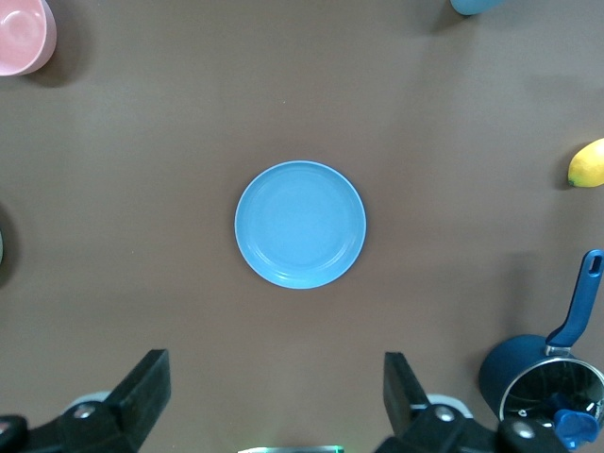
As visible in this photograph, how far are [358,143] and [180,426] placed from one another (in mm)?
588

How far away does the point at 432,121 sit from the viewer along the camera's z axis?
1.808 ft

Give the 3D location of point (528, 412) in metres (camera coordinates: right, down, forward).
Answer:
(0.355, 0.294, 0.574)

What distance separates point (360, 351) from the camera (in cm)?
63.1

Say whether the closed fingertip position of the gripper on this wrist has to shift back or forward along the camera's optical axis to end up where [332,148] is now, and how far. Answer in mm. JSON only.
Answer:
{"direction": "forward", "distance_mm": 395}

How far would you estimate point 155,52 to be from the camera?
0.53 meters

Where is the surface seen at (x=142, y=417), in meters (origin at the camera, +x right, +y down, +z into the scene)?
(-0.056, 0.065, 0.124)

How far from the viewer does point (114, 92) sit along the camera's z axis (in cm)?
54.0

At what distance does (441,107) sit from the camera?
54.7cm

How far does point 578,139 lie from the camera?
558 mm

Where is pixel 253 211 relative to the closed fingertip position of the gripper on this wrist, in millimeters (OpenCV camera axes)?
(-68, -85, 404)

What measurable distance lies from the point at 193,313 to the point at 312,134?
1.162 ft

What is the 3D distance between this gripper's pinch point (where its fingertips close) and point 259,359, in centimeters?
50.3

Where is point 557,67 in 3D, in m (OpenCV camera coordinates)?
(0.375, -0.238, 0.536)

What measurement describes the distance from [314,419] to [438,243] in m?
0.39

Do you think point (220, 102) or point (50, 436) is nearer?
point (50, 436)

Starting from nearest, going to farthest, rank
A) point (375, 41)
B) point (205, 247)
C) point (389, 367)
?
point (389, 367) → point (375, 41) → point (205, 247)

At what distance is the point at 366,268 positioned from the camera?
599mm

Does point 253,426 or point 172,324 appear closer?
point 172,324

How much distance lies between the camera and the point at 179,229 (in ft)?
1.92

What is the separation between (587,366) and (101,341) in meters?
0.78

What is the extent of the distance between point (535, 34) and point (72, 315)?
853 millimetres

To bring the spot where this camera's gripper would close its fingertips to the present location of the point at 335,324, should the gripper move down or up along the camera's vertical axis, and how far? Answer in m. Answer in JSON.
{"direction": "down", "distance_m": 0.104}

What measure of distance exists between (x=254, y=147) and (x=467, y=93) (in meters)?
0.33

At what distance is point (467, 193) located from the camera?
57.4 centimetres

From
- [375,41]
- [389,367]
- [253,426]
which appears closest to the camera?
[389,367]

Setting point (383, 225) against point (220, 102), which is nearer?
point (220, 102)
